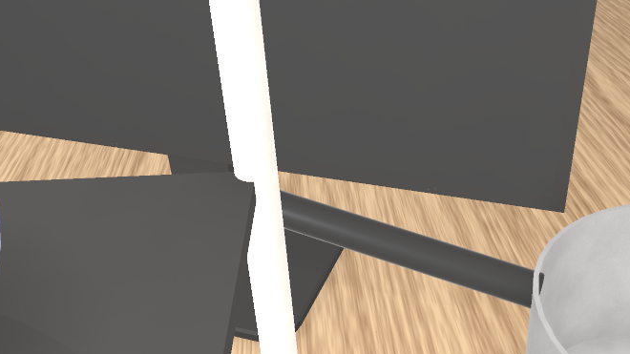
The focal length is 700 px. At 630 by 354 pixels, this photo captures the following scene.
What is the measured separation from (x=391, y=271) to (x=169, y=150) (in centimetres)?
20.7

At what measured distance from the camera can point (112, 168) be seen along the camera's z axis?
2.490 feet

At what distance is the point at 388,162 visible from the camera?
19.34 inches

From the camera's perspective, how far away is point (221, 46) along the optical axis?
27.6 cm

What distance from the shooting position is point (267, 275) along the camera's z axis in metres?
0.334

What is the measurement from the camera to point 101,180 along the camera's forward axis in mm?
316

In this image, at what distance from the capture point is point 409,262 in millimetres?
404

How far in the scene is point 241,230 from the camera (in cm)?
27.6

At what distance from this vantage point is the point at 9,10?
21.53 inches

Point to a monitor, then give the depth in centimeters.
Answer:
[341,60], 46.4 centimeters

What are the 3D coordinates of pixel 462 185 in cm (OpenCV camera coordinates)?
(10.3, 0.6, 48.0)

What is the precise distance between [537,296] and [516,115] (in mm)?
122

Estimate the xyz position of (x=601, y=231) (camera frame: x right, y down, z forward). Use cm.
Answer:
(18.6, 3.5, 44.3)
